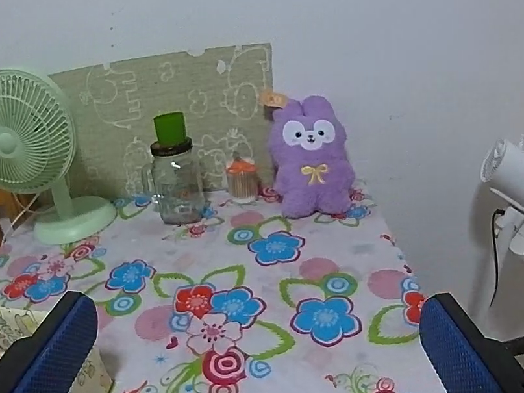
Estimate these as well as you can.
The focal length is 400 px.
[request] From the camera, how far is the green lid (cm)? Reply in plain English.
[reply] About 64.2 centimetres.
[request] The purple plush width (cm)? Reply in plain English.
[reply] Looks like 12.6 centimetres.
